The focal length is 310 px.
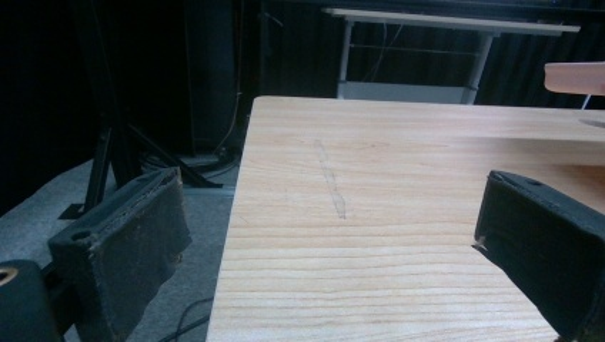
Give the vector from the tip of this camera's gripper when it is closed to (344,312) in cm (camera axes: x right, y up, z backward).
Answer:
(1.3, -7.2, -5.8)

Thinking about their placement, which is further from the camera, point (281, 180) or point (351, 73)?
point (351, 73)

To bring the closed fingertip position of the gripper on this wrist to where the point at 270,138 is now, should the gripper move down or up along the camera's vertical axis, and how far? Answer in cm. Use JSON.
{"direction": "up", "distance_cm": 4.4}

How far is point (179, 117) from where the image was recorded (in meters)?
1.38

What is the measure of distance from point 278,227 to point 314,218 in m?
0.03

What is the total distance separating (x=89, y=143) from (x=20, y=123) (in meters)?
0.27

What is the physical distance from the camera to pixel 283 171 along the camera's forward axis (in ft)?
0.99

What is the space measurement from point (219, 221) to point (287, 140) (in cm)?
86.7

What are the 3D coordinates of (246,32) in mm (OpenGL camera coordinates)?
(-221, 558, -1240)

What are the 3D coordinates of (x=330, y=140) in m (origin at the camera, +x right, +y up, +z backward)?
(0.035, 0.036, -0.373)

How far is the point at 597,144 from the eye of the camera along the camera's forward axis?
0.42 m

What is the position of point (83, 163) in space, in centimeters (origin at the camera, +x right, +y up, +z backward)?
(-95.1, 3.2, -133.9)

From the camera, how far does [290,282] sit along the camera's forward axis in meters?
0.19

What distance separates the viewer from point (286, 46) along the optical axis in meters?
1.36

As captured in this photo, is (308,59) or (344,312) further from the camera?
(308,59)

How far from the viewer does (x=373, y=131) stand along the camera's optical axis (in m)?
0.41

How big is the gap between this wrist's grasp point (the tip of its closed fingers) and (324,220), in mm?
134

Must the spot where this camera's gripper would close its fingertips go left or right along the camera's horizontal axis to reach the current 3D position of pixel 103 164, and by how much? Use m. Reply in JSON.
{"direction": "left", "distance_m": 0.603}

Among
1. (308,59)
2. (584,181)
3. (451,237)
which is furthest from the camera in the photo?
(308,59)

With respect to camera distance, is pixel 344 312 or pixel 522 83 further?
pixel 522 83

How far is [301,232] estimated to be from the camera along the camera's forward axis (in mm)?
227

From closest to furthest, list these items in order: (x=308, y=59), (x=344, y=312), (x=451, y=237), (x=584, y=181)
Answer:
(x=344, y=312), (x=451, y=237), (x=584, y=181), (x=308, y=59)

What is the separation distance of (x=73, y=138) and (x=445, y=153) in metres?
1.37

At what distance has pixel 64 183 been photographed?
50.21 inches

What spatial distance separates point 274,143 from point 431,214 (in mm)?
183

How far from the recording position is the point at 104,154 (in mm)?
918

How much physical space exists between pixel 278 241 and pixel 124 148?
928 mm
